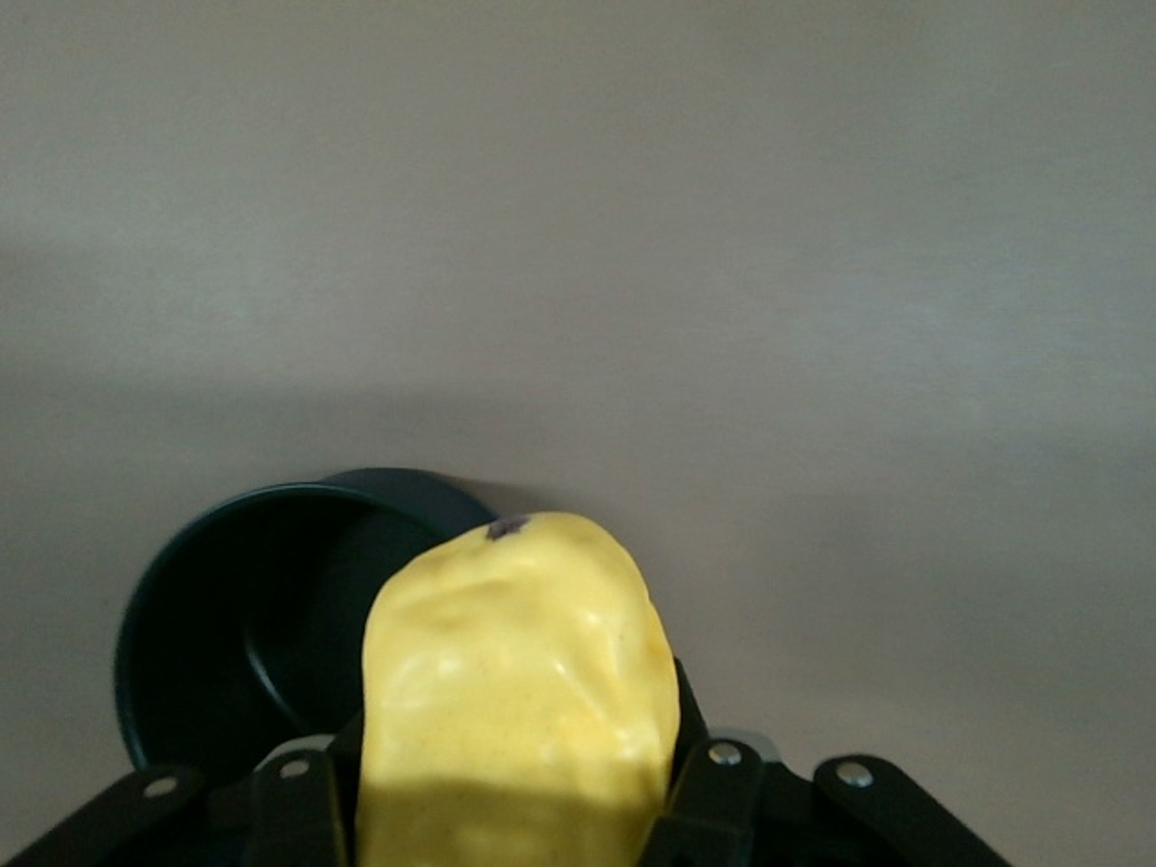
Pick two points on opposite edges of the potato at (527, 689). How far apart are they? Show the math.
Actual size ≈ 5.7 cm
Edge pixels: (363, 689), (678, 689)
Size in the image = 678 - 363 = 315 px
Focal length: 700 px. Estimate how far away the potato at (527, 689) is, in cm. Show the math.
Distance from the camera = focal length · actual size / size in the image = 700 · 5.7 / 315 = 12.7 cm
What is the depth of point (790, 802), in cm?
10.8
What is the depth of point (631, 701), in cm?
12.2
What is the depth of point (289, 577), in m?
0.36
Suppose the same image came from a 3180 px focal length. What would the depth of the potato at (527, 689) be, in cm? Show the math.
Distance from the camera = focal length · actual size / size in the image = 3180 · 5.7 / 315 = 57.5 cm
